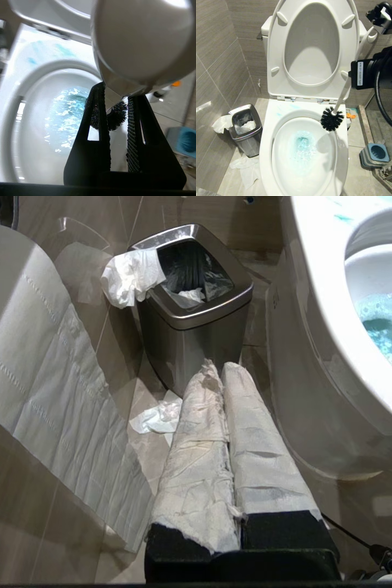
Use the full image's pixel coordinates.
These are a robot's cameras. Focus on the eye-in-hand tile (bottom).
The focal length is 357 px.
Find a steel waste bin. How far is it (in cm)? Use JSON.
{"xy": [192, 314], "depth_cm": 59.6}
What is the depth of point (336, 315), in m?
0.431
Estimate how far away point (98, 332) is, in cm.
60.3
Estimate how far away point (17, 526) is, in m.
0.396
